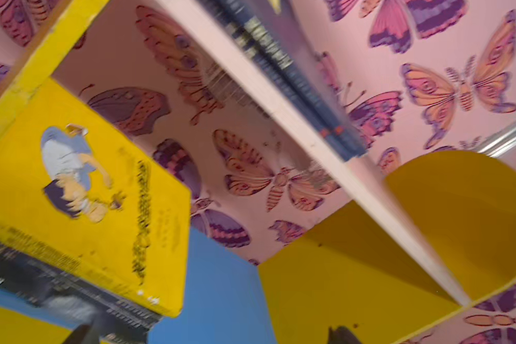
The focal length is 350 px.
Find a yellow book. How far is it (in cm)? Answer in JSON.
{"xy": [67, 194], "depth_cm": 29.4}
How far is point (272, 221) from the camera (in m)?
0.879
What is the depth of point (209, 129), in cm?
69.2
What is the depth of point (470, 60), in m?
0.691
